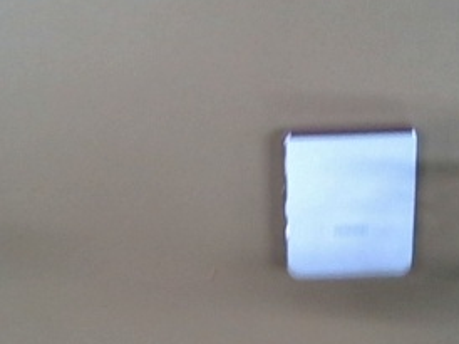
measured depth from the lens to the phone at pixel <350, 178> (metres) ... 0.374
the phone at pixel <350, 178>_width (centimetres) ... 7.6
